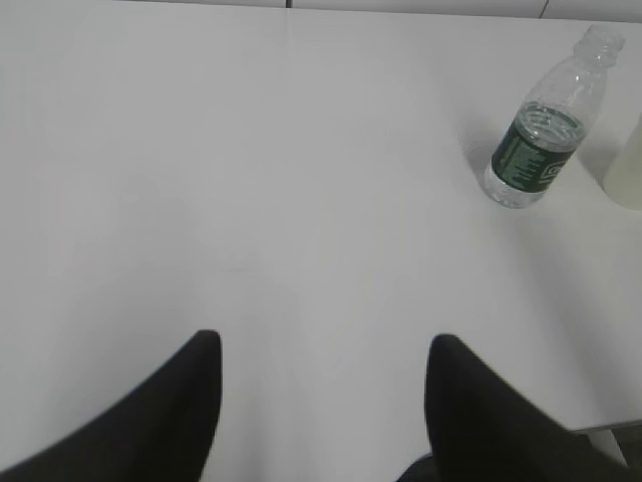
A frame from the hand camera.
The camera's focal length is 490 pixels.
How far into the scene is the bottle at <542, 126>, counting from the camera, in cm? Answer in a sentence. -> The camera sees the bottle at <542, 126> at a depth of 41.8 cm.
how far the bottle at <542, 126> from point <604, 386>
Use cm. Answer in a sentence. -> The real-world distance between the bottle at <542, 126> and point <604, 386> is approximately 21.0 cm.
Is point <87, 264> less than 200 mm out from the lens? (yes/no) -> no
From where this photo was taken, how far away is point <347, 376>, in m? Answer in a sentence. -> The camera is separated from point <347, 376> by 0.350 m.
